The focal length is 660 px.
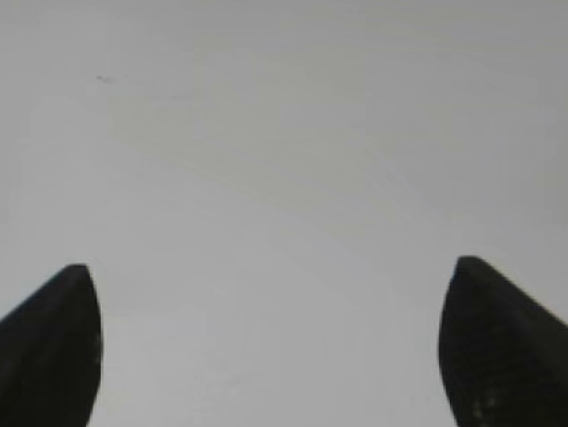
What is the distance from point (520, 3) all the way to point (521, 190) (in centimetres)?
18.5

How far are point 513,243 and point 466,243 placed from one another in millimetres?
26

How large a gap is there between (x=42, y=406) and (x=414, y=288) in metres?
0.279

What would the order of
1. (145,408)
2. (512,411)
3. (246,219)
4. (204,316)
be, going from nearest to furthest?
(512,411)
(145,408)
(204,316)
(246,219)

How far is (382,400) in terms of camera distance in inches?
12.51

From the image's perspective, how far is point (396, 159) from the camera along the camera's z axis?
0.404 metres

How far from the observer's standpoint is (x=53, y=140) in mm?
400

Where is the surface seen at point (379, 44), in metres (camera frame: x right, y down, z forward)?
(0.068, -0.120, 0.465)

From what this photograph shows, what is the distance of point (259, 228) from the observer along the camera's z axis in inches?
14.56

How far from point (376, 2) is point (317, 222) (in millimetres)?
210

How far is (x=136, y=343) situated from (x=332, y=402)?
0.099 meters

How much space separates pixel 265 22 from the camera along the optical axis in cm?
47.4

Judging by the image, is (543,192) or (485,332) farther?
(543,192)

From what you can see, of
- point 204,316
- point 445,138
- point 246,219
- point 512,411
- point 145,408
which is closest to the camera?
point 512,411

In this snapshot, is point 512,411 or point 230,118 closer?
point 512,411

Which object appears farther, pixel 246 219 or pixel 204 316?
pixel 246 219

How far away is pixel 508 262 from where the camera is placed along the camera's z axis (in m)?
0.365

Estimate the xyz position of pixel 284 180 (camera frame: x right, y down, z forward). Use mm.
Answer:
(0, -20, 390)

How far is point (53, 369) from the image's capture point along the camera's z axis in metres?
0.098

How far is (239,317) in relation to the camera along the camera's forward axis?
0.338 meters

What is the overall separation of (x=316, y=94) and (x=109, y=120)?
0.134m

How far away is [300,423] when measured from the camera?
0.310 m

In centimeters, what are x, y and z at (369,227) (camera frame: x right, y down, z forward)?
(4.9, 0.8, 37.4)
